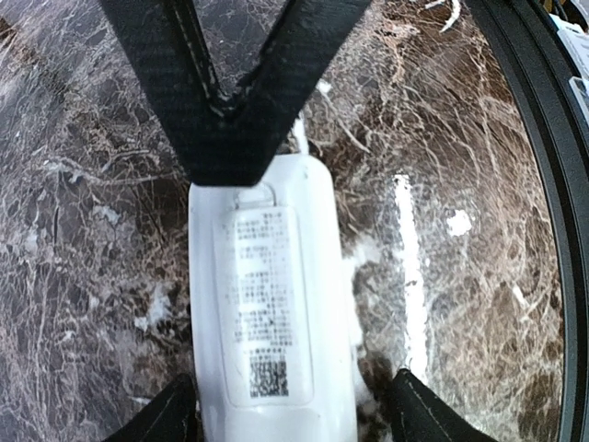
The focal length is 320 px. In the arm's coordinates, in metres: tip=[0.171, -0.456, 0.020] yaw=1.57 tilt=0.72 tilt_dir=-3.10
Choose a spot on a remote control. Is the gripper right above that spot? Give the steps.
Remote control: pixel (267, 304)
Where the gripper would land: (294, 389)
Offset right in the picture ≈ -0.006 m
Offset up in the picture ≈ 0.028 m
Picture right, in the arm's axes = (cos(yaw), sin(yaw)) = (cos(1.57), sin(1.57)) = (0.001, 1.000)
Picture up, in the arm's axes = (-sin(yaw), cos(yaw)) = (-1.000, 0.001)
Move = offset right · picture right + offset up · picture up = -0.006 · (0.001, 1.000) + 0.028 · (-1.000, 0.001) = (-0.028, -0.006) m
New position = tip + move = (0.171, -0.456) + (-0.028, -0.006) = (0.143, -0.462) m
Length of the move = √((-0.028)² + (-0.006)²) = 0.029 m
Lined up (within 0.02 m)? 0.029 ≥ 0.02, so no
